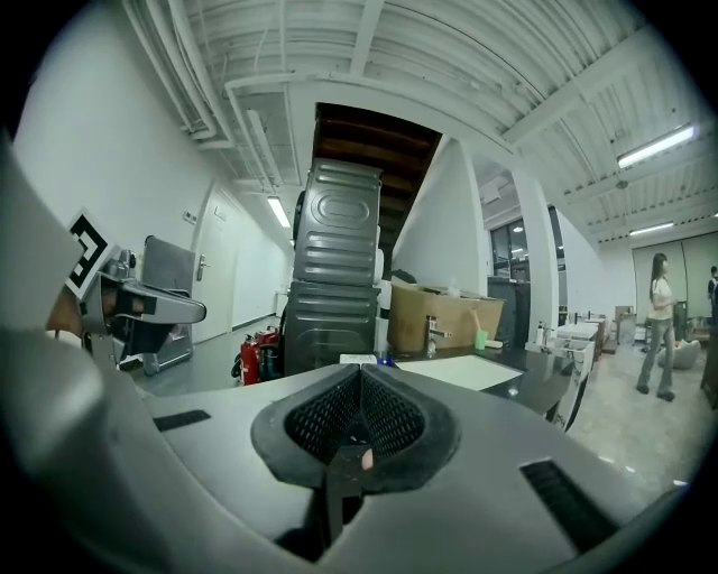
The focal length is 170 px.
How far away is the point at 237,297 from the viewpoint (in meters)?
2.81

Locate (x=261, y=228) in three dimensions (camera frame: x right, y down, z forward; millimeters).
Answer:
(-2376, -1313, 3668)

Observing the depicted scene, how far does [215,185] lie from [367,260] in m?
2.48

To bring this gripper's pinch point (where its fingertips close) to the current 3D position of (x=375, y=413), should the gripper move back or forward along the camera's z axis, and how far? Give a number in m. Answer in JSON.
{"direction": "back", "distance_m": 0.023}

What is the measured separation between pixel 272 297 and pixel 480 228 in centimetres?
429.2

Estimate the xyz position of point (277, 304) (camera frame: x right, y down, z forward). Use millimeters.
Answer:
(-2011, 538, 3873)

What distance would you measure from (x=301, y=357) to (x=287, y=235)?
3614 mm

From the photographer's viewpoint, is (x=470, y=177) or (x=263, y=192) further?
(x=263, y=192)

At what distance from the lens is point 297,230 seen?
964 millimetres

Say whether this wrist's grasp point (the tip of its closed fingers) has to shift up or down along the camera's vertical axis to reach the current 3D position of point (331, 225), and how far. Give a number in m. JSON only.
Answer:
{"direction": "up", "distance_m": 0.392}

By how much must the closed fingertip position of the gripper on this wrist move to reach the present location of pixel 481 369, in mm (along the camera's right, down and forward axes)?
(494, 296, 444)

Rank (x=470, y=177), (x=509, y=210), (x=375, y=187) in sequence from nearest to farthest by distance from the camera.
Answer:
1. (x=375, y=187)
2. (x=470, y=177)
3. (x=509, y=210)

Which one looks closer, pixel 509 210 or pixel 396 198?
pixel 396 198

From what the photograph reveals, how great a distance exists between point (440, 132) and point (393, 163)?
59.6cm

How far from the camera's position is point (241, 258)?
2.88 metres

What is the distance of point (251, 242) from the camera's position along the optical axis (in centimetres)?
325.3

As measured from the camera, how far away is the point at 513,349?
68.3 centimetres

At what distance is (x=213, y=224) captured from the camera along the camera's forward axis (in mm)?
1892

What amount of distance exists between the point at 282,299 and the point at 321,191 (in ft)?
11.18

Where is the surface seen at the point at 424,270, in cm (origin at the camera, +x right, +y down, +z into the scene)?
(73.9, -13.4, 187.6)

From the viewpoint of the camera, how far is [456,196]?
1.39 metres

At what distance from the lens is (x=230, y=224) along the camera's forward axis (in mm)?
2334

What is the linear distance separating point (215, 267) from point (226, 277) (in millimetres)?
347

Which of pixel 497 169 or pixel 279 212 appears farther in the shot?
pixel 279 212

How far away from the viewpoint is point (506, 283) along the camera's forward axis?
4.319ft

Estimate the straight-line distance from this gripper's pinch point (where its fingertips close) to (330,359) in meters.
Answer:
0.92

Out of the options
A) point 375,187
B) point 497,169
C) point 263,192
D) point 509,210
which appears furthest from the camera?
point 509,210
